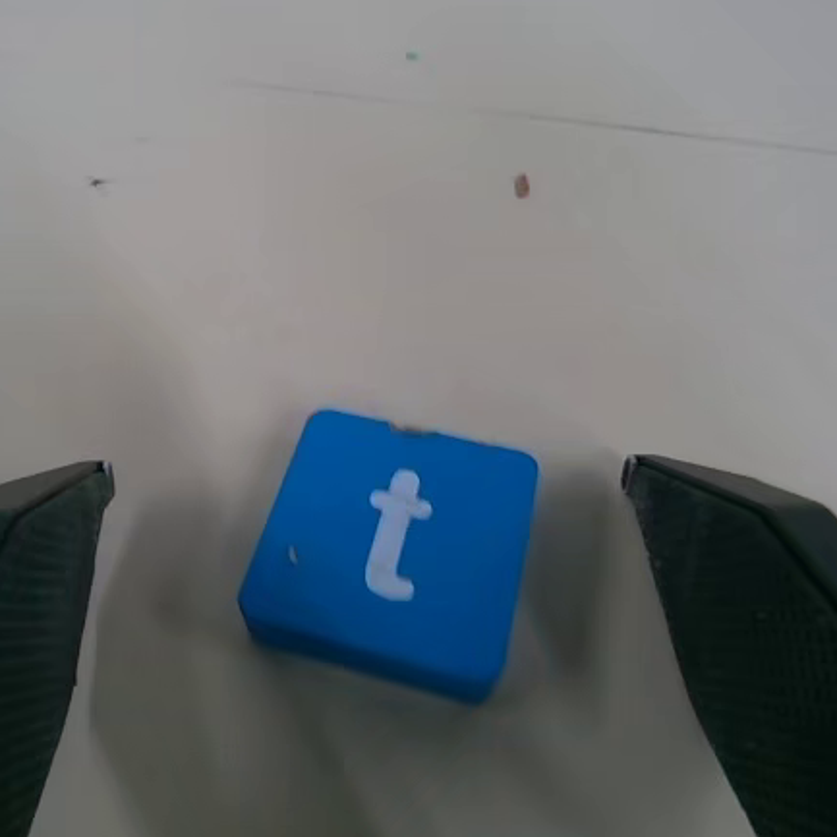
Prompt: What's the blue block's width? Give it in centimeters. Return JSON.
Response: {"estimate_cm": 3.0}

